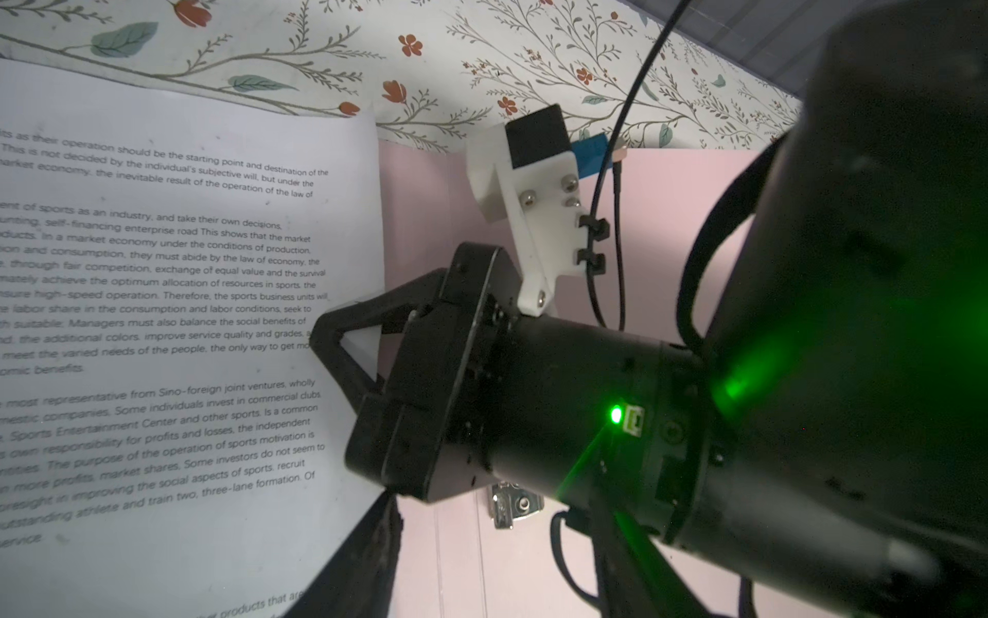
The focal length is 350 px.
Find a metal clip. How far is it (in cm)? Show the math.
Location: (512, 503)
Endpoints: (488, 505), (544, 505)
Apparent size = 544 - 488 = 56 px
Physical size ~ 3.1 cm
Distance = focal length * physical size / apparent size = 350 * 3.1 / 56 = 19.4 cm
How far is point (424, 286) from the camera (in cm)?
13.5
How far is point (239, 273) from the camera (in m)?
0.163
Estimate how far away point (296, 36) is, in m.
0.204
